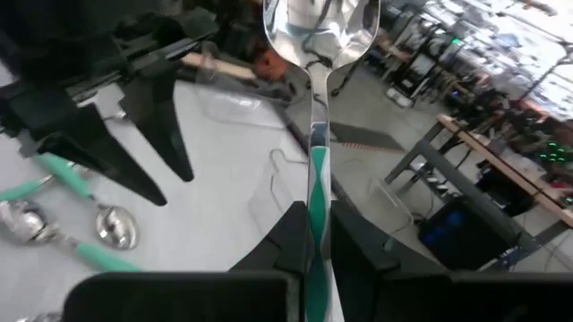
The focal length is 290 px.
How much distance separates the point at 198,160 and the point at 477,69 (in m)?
5.14

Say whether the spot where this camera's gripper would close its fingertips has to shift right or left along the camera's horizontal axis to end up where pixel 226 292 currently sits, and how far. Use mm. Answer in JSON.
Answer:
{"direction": "left", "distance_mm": 18}

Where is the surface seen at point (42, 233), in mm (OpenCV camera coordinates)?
(-256, 75, 299)

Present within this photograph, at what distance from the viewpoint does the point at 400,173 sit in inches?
119.42

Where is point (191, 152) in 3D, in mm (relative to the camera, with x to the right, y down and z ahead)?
(-172, -17, 513)

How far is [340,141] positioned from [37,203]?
9.906 ft

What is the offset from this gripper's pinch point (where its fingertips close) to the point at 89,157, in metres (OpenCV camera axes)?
(-0.120, -0.021, 0.049)

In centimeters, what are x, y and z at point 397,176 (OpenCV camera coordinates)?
(118.5, 15.8, 313.2)

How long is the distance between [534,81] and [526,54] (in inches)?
17.55

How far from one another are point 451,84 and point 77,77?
5405 mm

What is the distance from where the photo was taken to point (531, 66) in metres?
3.96

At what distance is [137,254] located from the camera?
336mm

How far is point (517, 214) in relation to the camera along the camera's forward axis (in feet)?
7.76

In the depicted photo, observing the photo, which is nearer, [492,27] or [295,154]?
[295,154]

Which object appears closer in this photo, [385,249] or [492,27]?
[385,249]

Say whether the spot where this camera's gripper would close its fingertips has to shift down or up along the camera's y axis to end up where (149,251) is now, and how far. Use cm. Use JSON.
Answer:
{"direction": "down", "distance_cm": 9.0}

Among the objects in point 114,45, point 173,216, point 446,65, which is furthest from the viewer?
point 446,65

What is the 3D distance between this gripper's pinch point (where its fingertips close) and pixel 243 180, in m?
0.43

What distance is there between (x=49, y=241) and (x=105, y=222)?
52 mm

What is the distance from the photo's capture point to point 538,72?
12.763ft

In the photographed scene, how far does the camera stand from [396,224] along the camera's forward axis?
2.53 metres

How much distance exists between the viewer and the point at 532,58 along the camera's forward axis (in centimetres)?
397.7

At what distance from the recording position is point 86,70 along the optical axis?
0.510ft

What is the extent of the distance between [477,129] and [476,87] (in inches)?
85.43

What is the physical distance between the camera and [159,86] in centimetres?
17.9

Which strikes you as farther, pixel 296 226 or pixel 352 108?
pixel 352 108

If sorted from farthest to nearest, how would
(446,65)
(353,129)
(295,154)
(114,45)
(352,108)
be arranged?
1. (446,65)
2. (352,108)
3. (353,129)
4. (295,154)
5. (114,45)
